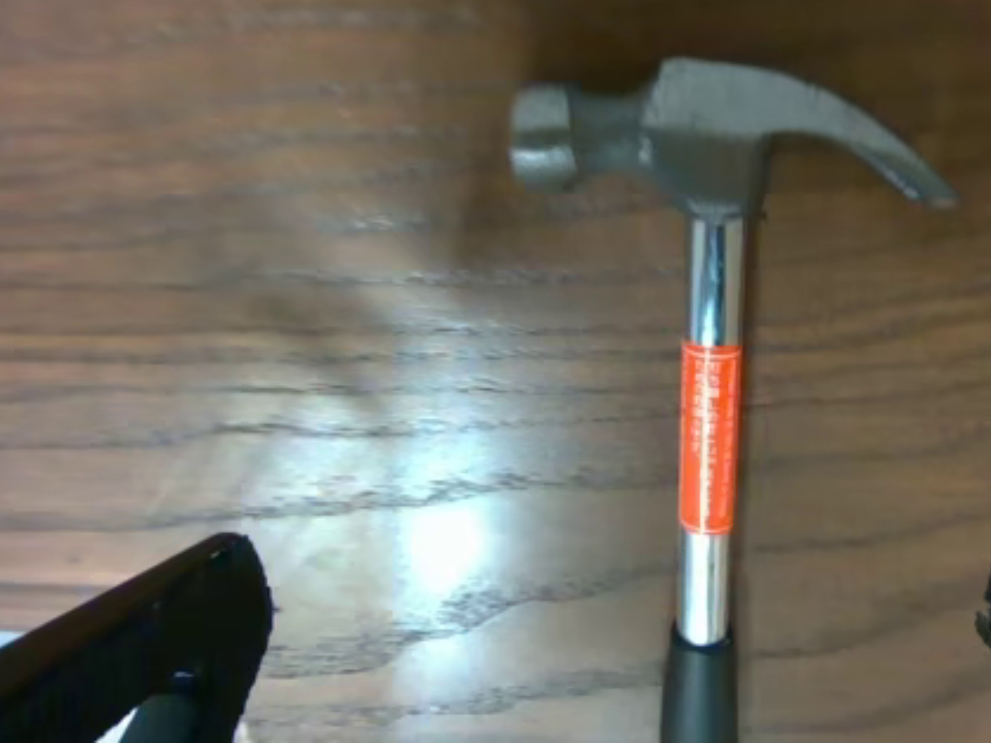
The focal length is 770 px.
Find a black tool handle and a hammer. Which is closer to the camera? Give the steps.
Black tool handle: pixel (701, 668), depth ≈ 14.7 cm
Hammer: pixel (684, 131), depth ≈ 11.3 cm
Compare the depths: 11.3 < 14.7
Closer to the camera: hammer
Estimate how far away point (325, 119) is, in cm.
12.6
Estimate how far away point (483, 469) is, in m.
0.14
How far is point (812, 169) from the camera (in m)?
0.13
